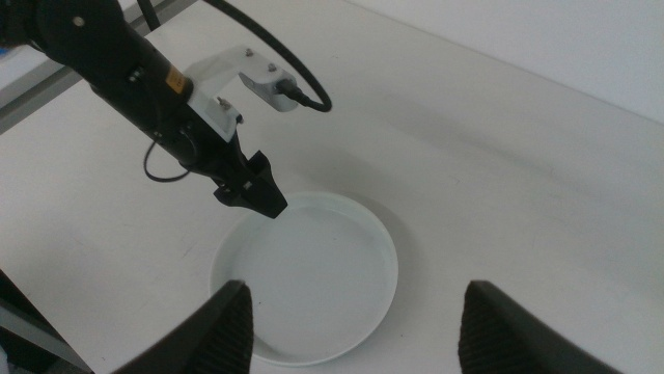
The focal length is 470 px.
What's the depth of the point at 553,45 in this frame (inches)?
23.4 in
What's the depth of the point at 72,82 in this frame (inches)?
28.4 in
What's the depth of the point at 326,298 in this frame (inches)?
18.1 in
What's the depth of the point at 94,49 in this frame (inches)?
11.9 in
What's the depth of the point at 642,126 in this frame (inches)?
21.6 in
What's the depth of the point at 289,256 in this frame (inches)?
19.4 in
